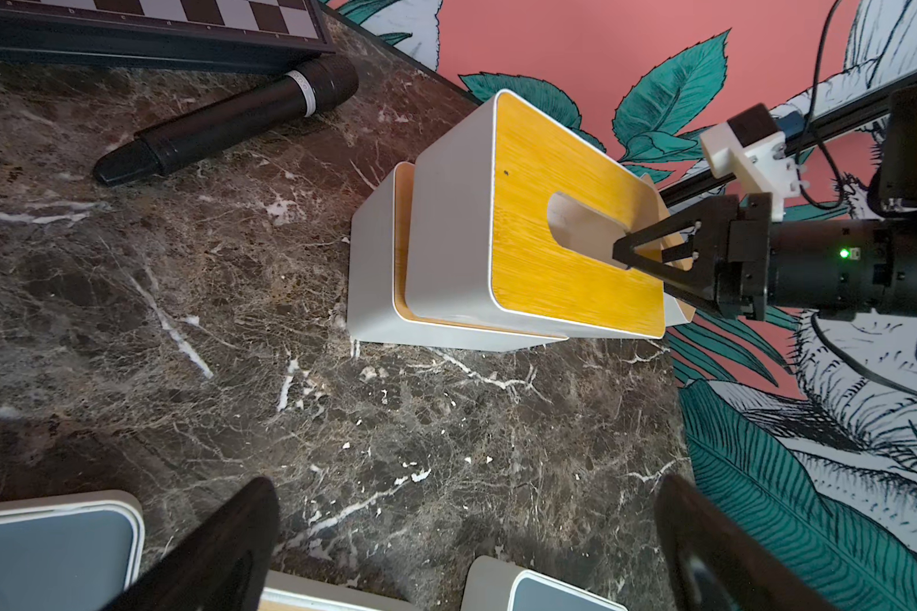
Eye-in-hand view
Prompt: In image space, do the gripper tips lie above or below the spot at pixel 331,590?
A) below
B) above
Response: B

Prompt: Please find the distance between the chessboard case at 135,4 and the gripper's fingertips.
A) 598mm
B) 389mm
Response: B

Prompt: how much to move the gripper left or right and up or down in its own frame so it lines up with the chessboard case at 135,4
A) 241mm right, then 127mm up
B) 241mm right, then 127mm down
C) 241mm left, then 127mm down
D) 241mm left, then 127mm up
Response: D

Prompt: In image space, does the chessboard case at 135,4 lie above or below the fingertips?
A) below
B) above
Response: B

